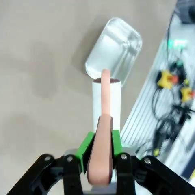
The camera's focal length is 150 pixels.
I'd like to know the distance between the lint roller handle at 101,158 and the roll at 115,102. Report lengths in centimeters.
It comes to 10.7cm.
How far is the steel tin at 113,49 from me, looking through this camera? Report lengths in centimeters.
Its depth is about 43.7cm.
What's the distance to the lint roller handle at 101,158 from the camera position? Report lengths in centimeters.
Estimated at 10.8cm.
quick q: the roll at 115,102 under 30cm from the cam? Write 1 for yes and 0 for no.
1
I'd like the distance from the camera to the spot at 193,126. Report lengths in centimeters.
I'd estimate 91.7cm.
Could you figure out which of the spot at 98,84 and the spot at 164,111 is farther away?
The spot at 164,111.
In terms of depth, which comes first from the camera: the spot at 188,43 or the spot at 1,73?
The spot at 1,73 is closest.
